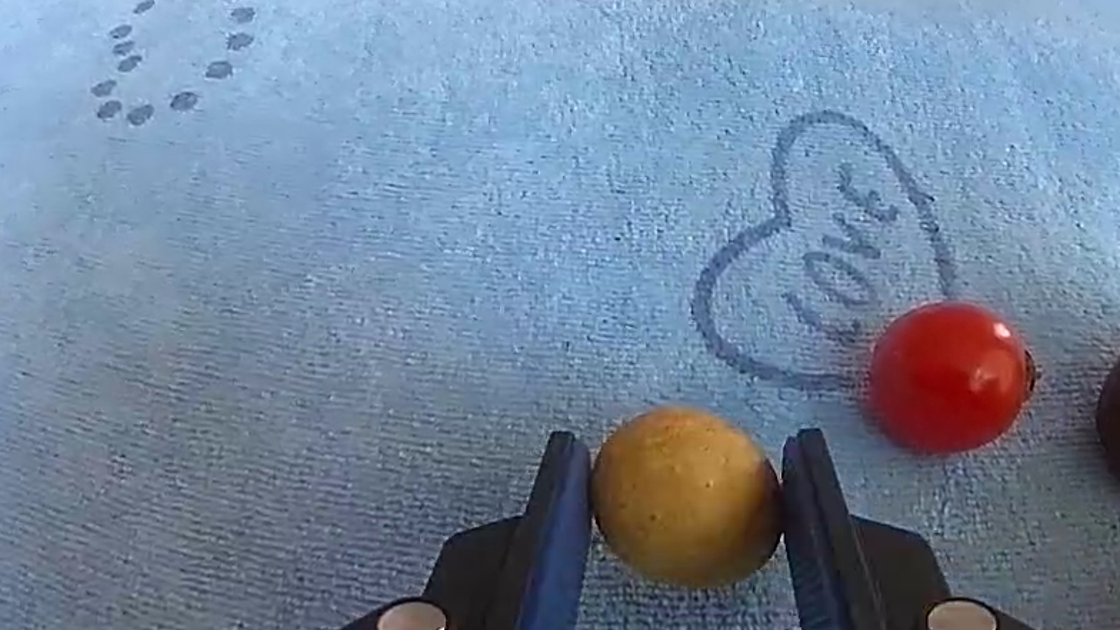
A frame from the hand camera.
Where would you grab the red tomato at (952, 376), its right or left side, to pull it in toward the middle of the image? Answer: Left.
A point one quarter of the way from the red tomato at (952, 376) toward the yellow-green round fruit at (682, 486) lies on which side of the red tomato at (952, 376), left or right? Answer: Left.
